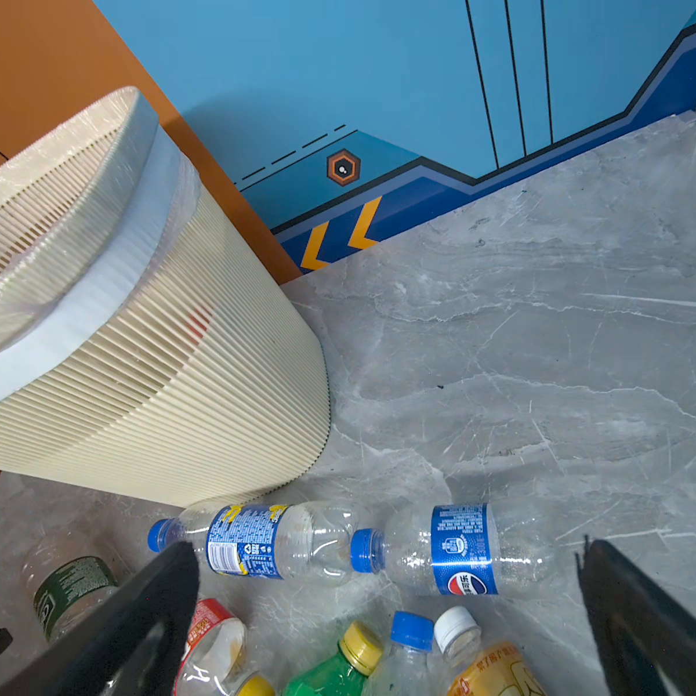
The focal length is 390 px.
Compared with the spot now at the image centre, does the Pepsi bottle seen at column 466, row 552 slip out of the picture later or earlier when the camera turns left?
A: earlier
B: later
A
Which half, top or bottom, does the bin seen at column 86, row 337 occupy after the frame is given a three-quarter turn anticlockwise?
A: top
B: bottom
A
